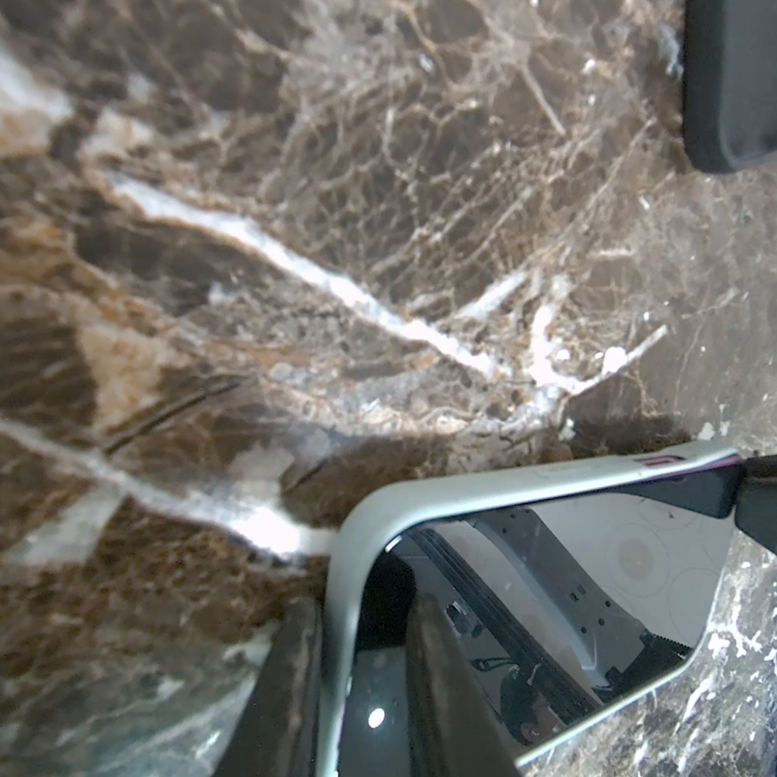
> right shift needed to reach the black case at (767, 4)?
a: No
b: Yes
b
> What's the camera's distance to the black case?
a: 0.090 m
b: 0.136 m
b
